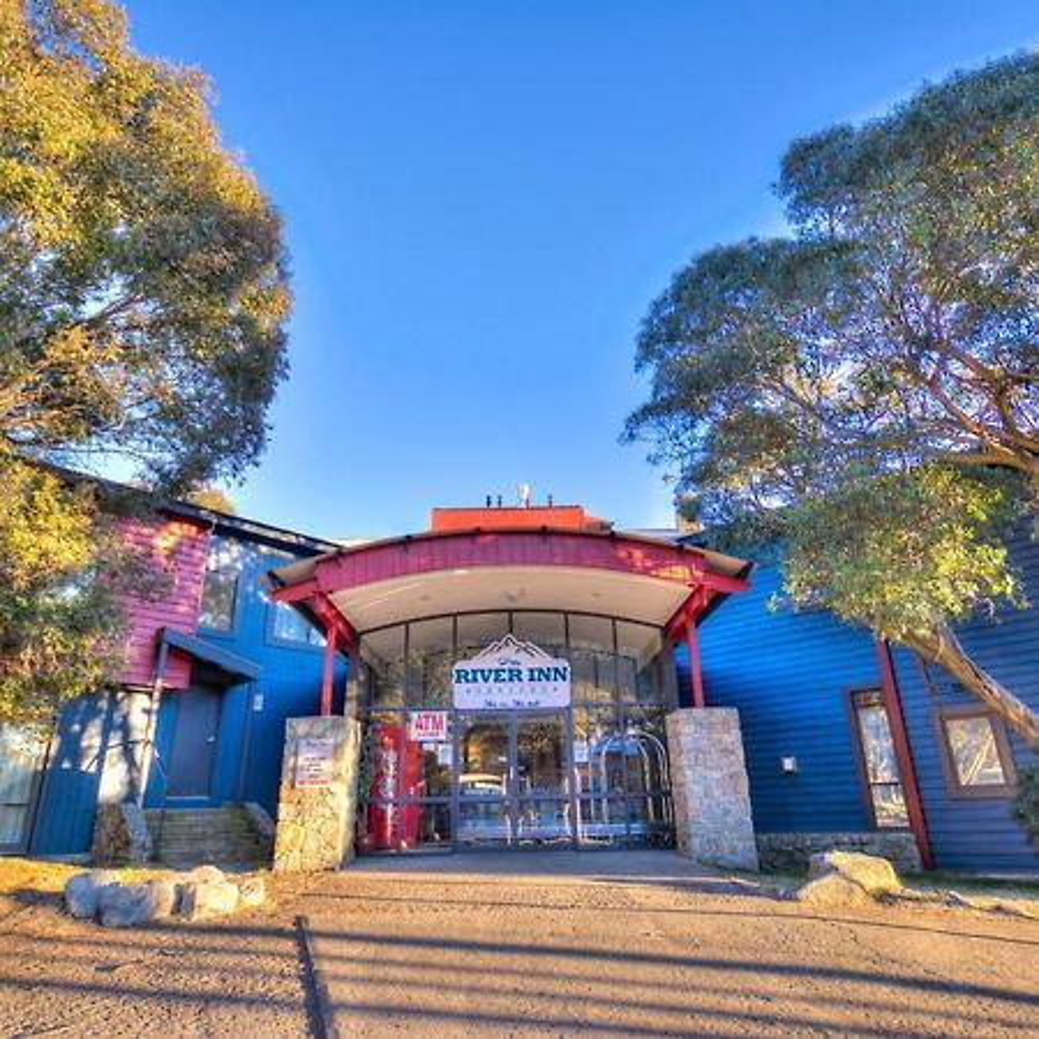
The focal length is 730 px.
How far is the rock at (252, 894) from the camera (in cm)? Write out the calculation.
Edge pixels: (252, 876), (252, 909)
Actual span ≈ 27.3 cm
Span in the image = 909 − 876 = 33 px
Distance from the camera = focal length × actual span / span in the image = 730 × 27.3 / 33 = 603.9 cm
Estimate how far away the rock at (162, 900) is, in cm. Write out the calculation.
Edge pixels: (164, 880), (164, 920)
Actual span ≈ 30.4 cm
Span in the image = 920 − 880 = 40 px
Distance from the camera = focal length × actual span / span in the image = 730 × 30.4 / 40 = 554.8 cm
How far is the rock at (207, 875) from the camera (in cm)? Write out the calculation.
Edge pixels: (188, 874), (226, 874)
Actual span ≈ 31.6 cm
Span in the image = 226 − 188 = 38 px
Distance from the camera = focal length × actual span / span in the image = 730 × 31.6 / 38 = 607.1 cm
